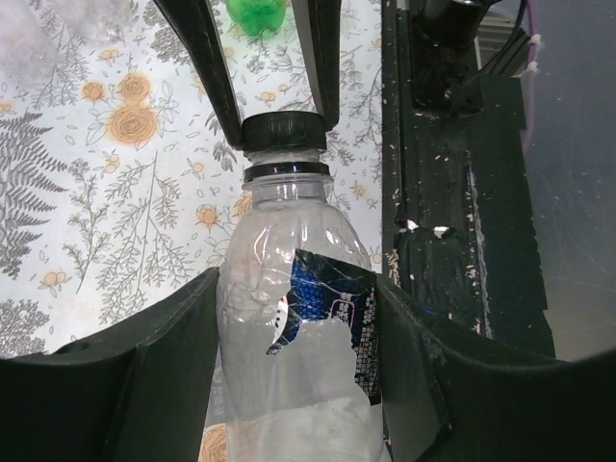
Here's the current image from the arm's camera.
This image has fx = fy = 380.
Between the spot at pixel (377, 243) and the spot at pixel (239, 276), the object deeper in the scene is the spot at pixel (377, 243).
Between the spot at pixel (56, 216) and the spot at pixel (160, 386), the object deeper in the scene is the spot at pixel (56, 216).
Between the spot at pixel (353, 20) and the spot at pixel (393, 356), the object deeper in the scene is the spot at pixel (353, 20).
